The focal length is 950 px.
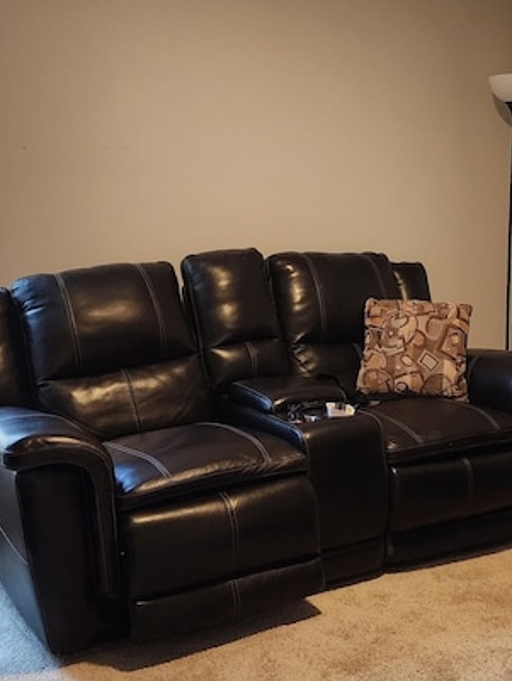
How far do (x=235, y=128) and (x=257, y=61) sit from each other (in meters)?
0.32

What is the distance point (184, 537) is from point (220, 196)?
6.01ft

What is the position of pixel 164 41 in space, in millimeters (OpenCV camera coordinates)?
(-388, -1266, 3942)

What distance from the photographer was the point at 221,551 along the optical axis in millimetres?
2826

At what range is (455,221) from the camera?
4.82m

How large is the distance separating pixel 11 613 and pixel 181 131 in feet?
6.59

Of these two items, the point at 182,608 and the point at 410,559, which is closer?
the point at 182,608

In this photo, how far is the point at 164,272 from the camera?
3727 mm

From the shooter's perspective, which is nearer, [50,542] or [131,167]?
[50,542]

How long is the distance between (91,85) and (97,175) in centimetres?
36

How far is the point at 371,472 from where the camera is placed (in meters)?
3.17

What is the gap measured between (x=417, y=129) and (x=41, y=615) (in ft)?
9.65

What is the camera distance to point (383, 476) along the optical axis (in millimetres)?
3209

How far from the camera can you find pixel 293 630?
9.75 ft

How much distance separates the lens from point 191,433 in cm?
322

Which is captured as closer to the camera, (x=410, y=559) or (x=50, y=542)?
(x=50, y=542)

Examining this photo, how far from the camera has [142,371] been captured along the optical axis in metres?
3.58

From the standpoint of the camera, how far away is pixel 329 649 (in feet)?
9.31

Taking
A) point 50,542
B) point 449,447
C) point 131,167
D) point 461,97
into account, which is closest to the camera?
point 50,542

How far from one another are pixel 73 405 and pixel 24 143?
3.56ft

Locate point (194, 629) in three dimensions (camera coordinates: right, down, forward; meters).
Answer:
(-0.17, 0.84, 2.87)

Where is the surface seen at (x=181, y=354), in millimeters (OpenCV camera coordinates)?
(-283, 46, 3678)

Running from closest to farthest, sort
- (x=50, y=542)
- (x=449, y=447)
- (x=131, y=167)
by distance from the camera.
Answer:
1. (x=50, y=542)
2. (x=449, y=447)
3. (x=131, y=167)
